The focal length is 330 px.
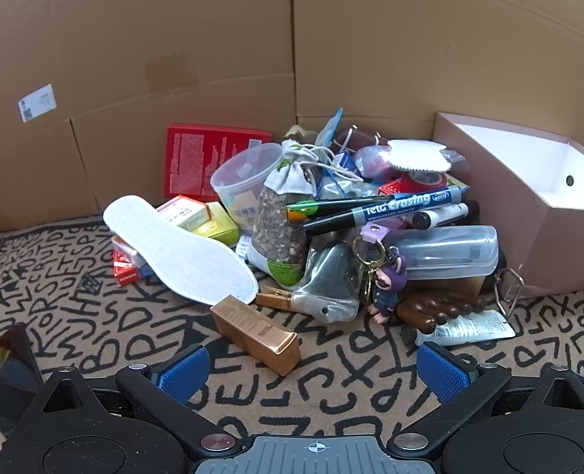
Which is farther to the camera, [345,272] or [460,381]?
[345,272]

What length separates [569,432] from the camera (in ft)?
0.13

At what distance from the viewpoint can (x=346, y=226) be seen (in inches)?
10.90

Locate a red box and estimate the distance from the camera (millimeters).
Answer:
(209,158), 421 millimeters

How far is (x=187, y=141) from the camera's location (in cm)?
40.6

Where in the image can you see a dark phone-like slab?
(13,374)

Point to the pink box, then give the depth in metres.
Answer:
[565,229], 0.228 metres

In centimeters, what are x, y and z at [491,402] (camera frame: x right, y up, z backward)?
(5.1, -4.2, -6.6)

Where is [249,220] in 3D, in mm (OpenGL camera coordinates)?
(-49, 19, -379)

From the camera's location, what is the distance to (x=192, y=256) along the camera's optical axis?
340mm

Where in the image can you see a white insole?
(182, 251)

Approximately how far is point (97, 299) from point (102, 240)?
0.14 m

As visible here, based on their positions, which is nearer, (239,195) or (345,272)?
(345,272)

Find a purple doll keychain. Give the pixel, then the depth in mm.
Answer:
[387,284], 257 mm

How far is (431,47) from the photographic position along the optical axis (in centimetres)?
37.1

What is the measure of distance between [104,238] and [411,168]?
0.42 metres

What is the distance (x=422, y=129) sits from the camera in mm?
445

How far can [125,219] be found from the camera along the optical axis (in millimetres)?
358

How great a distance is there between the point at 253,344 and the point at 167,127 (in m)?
0.34

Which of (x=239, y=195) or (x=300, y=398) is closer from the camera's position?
(x=300, y=398)

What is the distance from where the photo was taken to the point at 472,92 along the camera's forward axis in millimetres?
407

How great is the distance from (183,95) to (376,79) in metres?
0.26

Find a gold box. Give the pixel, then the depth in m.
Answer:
(257, 332), 0.242 m
